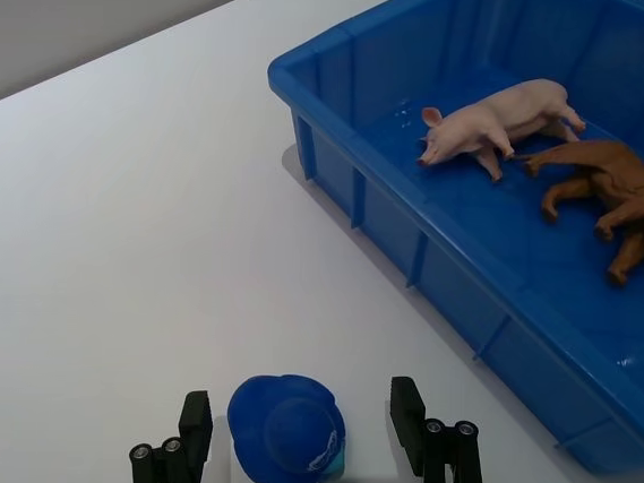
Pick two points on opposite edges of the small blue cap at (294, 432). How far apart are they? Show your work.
Real size ≈ 4.4 cm
Edges: (232, 435), (344, 430)
Apparent size = √((344 − 232)² + (435 − 430)²) = 112 px
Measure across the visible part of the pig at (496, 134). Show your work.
Real size ≈ 8.4 cm
Edges: (423, 154), (576, 114)
Apparent size = √((576 − 423)² + (154 − 114)²) = 158 px
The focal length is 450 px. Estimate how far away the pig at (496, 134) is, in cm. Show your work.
Distance = focal length × real size / apparent size = 450 × 8.4 / 158 = 23.9 cm
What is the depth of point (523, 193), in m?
0.25
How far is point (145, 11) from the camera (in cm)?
39.3
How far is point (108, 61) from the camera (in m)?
0.38
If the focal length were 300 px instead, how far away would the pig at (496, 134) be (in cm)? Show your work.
Distance = focal length × real size / apparent size = 300 × 8.4 / 158 = 15.9 cm
